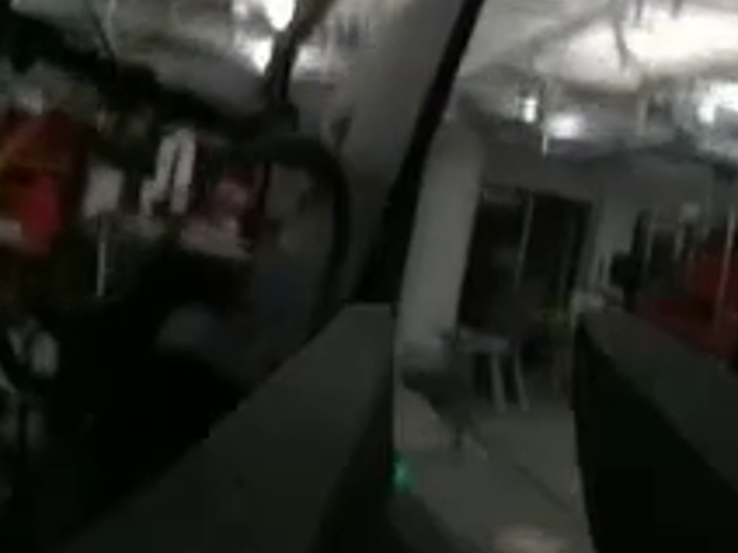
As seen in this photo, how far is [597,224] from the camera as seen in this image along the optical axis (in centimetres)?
442.3

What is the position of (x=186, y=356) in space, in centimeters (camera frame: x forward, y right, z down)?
(44.3, -7.0, 3.0)

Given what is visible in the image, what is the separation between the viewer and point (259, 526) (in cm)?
6.6

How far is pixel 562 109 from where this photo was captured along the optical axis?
4.451 m

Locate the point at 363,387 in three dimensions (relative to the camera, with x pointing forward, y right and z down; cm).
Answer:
(8.6, 0.0, 0.8)

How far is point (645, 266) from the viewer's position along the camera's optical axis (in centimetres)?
442.0

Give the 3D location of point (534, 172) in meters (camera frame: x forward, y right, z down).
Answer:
(4.423, 0.654, -0.416)

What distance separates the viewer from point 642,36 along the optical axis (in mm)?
4516

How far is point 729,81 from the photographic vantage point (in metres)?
4.470

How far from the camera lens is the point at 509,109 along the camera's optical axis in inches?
174.60

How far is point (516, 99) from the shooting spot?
14.574 ft

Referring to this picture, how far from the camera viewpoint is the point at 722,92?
4478mm
